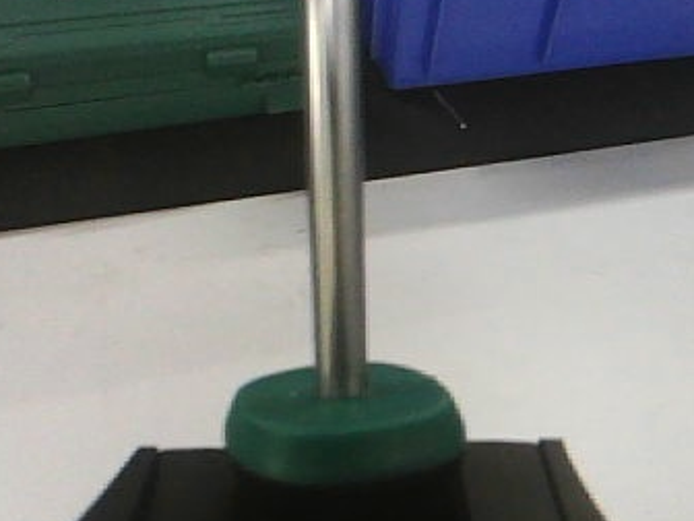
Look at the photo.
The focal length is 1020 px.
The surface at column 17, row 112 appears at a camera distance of 70 cm.
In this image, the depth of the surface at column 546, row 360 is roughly 66 cm.
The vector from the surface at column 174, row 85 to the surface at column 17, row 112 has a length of 11 cm.
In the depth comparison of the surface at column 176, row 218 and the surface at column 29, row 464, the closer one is the surface at column 29, row 464.
